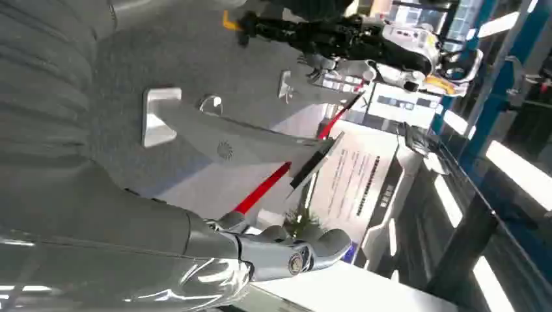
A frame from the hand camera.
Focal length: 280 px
[INFO] depth to pixel (293, 27) (feet): 7.1
[INFO] distance from pixel (293, 27) to pixel (422, 75) (feet): 3.3
[INFO] pixel (220, 14) camera distance (feet): 6.4
[INFO] pixel (422, 75) depth estimate (feet): 5.7
[INFO] sensor-to-pixel (307, 33) distance (feet): 6.7
